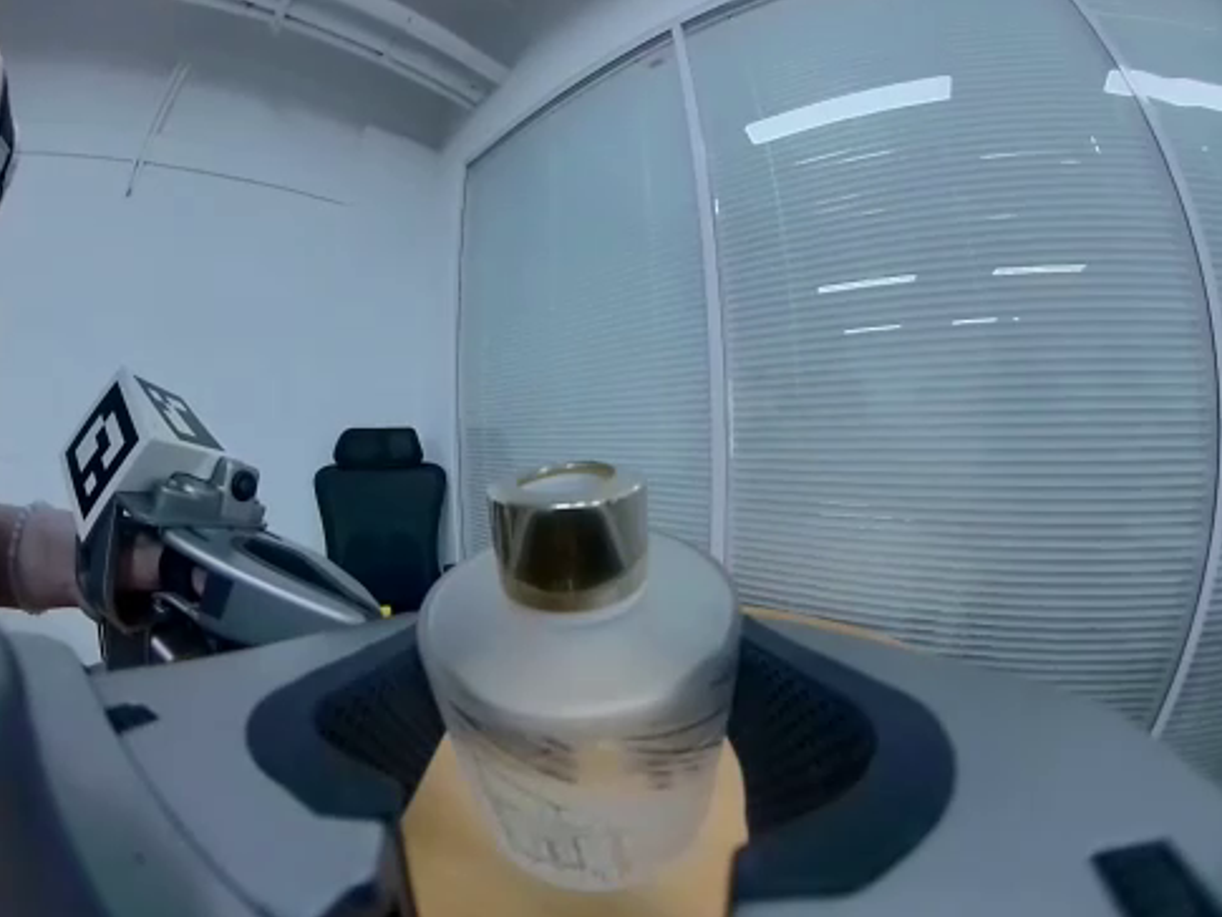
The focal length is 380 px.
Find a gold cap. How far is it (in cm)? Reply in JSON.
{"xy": [568, 522], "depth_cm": 6.3}
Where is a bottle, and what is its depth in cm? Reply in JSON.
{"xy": [580, 653], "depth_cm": 6.1}
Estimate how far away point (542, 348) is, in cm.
121.6
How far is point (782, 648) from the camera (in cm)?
6.5
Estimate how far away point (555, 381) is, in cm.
118.3
